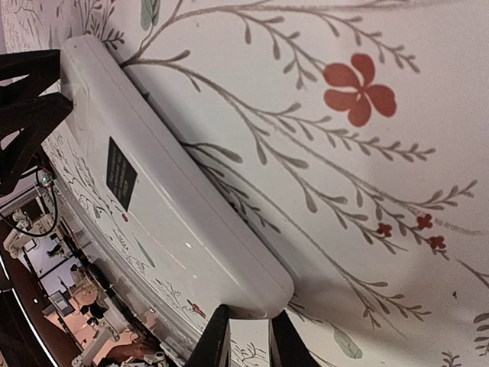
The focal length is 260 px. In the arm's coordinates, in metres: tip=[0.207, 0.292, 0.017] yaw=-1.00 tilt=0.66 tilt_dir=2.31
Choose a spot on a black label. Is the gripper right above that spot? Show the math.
Black label: at (121, 173)
Going straight down, the gripper lands at: (249, 316)
Gap right in the image ~ -0.052 m
Gap up in the image ~ 0.052 m
Image right, in the arm's axes = (cos(yaw), sin(yaw)) = (cos(-1.00), sin(-1.00)) = (0.540, -0.841)
Image up, in the arm's axes = (-sin(yaw), cos(yaw)) = (0.841, 0.540)
Move = gap right * image right + gap up * image up = -0.052 * (0.540, -0.841) + 0.052 * (0.841, 0.540) = (0.016, 0.072) m
Target = tip + move = (0.207, 0.292) + (0.016, 0.072) = (0.223, 0.364) m
Distance to move = sqrt(0.016**2 + 0.072**2) = 0.074 m
Lined up (within 0.02 m)? 0.074 >= 0.02, so no
